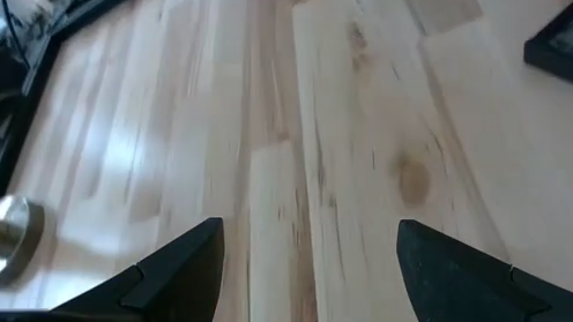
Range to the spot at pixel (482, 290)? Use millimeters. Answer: I'd estimate 68 mm.
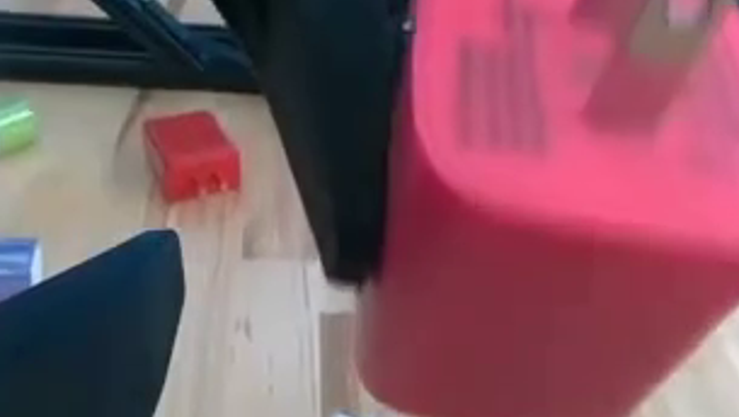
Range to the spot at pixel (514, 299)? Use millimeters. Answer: I'd estimate 70 mm.
